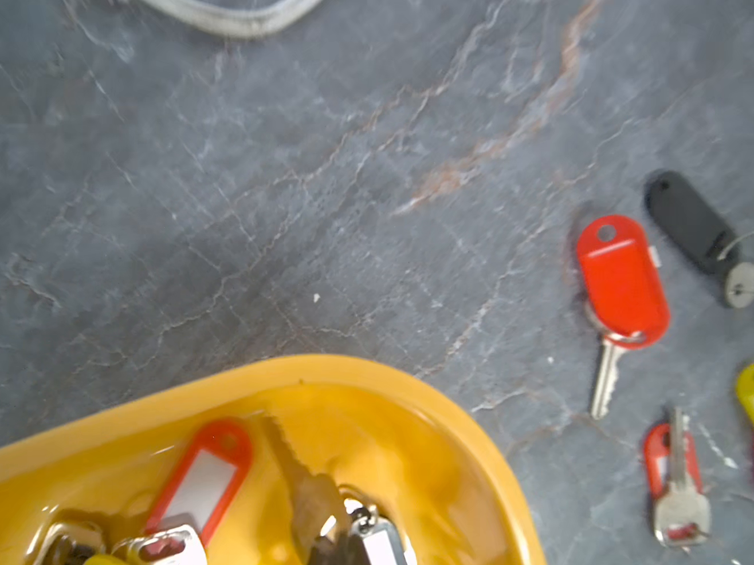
Prompt: To make the red-framed tag at [211, 471]'s bounding box enclose the red tag at [627, 297] as well, do you extend it on the left or right side?
Response: Right.

Prompt: To switch this shot from landscape to portrait, suppose you rotate it a quarter turn to the left, counterclockwise. Would the red-framed tag at [211, 471] then sit below or above the red tag at [627, 297]?
Response: Below.

Prompt: With y measured downward from the top of the image, whose center has the higher y number, the red tag at [627, 297] or the red-framed tag at [211, 471]?
Response: The red-framed tag.

Prompt: If the image is read out row by row starting from the top, is the red tag at [627, 297] reached after the red-framed tag at [211, 471]?
Response: No.

